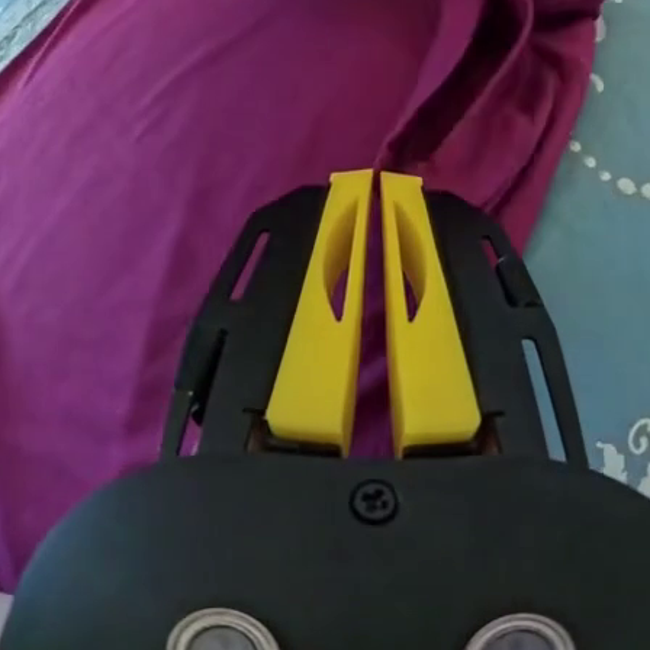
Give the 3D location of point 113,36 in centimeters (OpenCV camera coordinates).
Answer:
(-21.1, -24.8, 29.0)

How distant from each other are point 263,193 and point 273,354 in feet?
0.547

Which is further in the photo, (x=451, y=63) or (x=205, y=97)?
(x=205, y=97)

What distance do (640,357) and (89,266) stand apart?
0.315 metres

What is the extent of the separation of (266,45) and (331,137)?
104mm

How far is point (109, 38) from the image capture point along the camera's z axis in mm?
292

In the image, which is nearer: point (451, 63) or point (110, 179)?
point (451, 63)

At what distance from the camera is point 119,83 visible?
272 mm

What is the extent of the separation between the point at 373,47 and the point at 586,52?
144 mm

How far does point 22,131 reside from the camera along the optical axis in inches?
11.57

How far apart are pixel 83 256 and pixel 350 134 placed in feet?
0.626

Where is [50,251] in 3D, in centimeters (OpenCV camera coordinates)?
(-19.6, -3.7, 25.5)

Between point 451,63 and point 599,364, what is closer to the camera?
point 599,364

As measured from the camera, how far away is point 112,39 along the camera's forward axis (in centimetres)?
28.9

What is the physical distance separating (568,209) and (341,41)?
0.610ft

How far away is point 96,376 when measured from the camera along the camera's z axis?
0.227 metres

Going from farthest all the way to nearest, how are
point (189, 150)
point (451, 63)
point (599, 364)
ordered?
point (189, 150)
point (451, 63)
point (599, 364)

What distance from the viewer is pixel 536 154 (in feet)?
0.607

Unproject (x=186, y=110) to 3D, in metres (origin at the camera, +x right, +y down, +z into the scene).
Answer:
(-0.101, -0.141, 0.248)

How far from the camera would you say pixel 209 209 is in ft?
0.750

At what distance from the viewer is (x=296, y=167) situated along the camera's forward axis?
8.67 inches

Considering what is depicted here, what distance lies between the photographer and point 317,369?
0.075 meters

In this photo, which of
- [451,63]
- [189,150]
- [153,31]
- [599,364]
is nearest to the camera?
[599,364]
